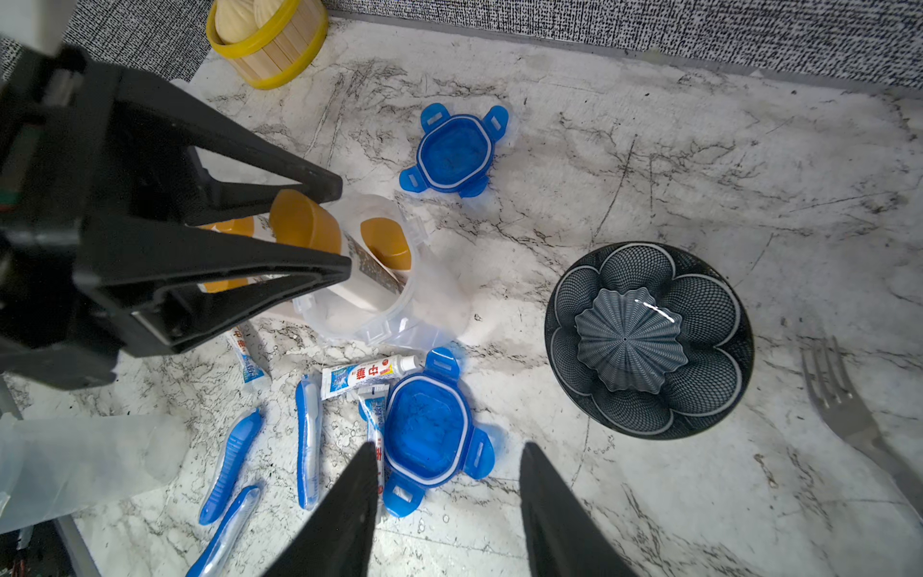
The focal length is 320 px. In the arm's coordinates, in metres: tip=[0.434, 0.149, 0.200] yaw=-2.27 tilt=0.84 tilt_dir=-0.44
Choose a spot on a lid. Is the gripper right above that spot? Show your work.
Lid: pixel (305, 227)
Spot straight below the gripper: (515, 424)
Error right in the image ≈ -0.065 m
Error up in the image ≈ 0.081 m
Image right, in the arm's axes = (cos(yaw), sin(yaw)) = (cos(-2.27), sin(-2.27)) = (-0.644, -0.765)
Image up, in the arm's axes = (-sin(yaw), cos(yaw)) = (0.765, -0.644)
Move = error right × image right + error up × image up = -0.065 × (-0.644, -0.765) + 0.081 × (0.765, -0.644) = (0.104, -0.002) m
Goal = tip + move = (0.434, 0.149) + (0.104, -0.002) = (0.538, 0.147) m
Length of the move = √(0.104² + (-0.002)²) = 0.104 m
Lined up (within 0.02 m)? 0.104 ≥ 0.02, so no
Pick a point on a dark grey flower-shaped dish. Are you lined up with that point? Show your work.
Dark grey flower-shaped dish: pixel (639, 301)
Spot straight below the gripper: (515, 424)
Error right in the image ≈ 0.101 m
Error up in the image ≈ 0.084 m
Image right, in the arm's axes = (cos(yaw), sin(yaw)) = (cos(-2.27), sin(-2.27)) = (-0.644, -0.765)
Image up, in the arm's axes = (-sin(yaw), cos(yaw)) = (0.765, -0.644)
Move = error right × image right + error up × image up = 0.101 × (-0.644, -0.765) + 0.084 × (0.765, -0.644) = (-0.001, -0.131) m
Goal = tip + move = (0.434, 0.149) + (-0.001, -0.131) = (0.433, 0.018) m
Length of the move = √((-0.001)² + (-0.131)²) = 0.131 m
Lined up (within 0.02 m)? 0.131 ≥ 0.02, so no
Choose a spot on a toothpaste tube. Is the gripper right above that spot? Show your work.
Toothpaste tube: pixel (344, 377)
Spot straight below the gripper: (515, 424)
Error right in the image ≈ -0.159 m
Error up in the image ≈ 0.036 m
Image right, in the arm's axes = (cos(yaw), sin(yaw)) = (cos(-2.27), sin(-2.27)) = (-0.644, -0.765)
Image up, in the arm's axes = (-sin(yaw), cos(yaw)) = (0.765, -0.644)
Move = error right × image right + error up × image up = -0.159 × (-0.644, -0.765) + 0.036 × (0.765, -0.644) = (0.130, 0.098) m
Goal = tip + move = (0.434, 0.149) + (0.130, 0.098) = (0.564, 0.247) m
Length of the move = √(0.130² + 0.098²) = 0.163 m
Lined up (within 0.02 m)? 0.163 ≥ 0.02, so no
